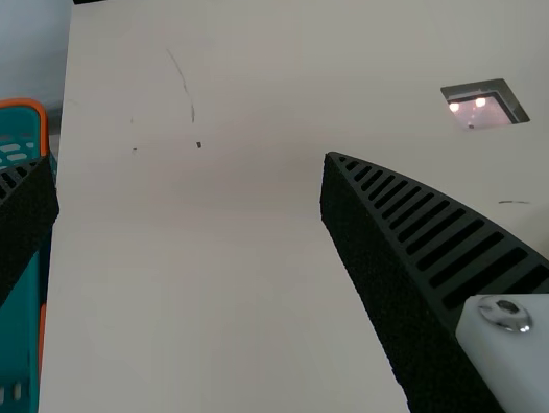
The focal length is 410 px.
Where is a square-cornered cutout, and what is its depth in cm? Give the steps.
Position in the image: (487, 104)
Opposite edges: (450, 109), (517, 100)
Apparent span = sqrt((517 - 450)**2 + (109 - 100)**2) = 68 px
True span ~ 6.2 cm
Depth = focal length * true span / apparent span = 410 * 6.2 / 68 = 37.4 cm
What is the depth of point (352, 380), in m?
0.265
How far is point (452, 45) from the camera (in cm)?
40.4
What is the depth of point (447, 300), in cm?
6.8
